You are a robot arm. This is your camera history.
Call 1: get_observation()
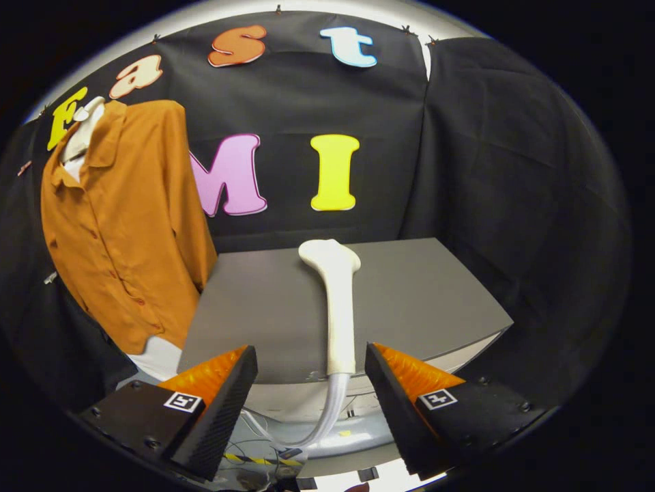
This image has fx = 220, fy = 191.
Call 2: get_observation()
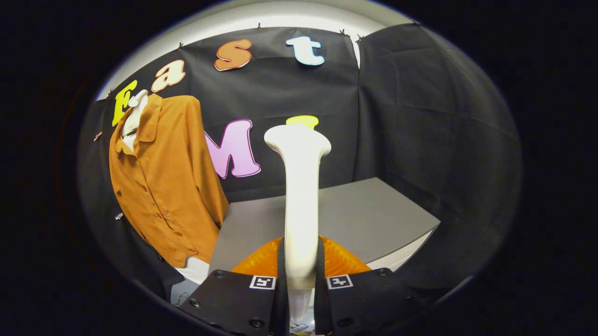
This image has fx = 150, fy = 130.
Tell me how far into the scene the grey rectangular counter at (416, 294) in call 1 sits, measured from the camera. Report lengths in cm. 34.2
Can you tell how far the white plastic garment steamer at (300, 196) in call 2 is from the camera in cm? 12.6
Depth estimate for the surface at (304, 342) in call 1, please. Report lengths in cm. 26.6
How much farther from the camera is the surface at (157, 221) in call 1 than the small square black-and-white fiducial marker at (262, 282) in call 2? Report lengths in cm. 20.4
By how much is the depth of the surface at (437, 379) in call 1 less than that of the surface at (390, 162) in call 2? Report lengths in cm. 59.5
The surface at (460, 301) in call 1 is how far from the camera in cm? 31.8
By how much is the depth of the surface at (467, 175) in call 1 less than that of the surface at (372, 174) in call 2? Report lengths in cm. 25.4
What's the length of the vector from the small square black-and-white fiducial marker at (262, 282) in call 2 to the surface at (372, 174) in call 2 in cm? 90.0
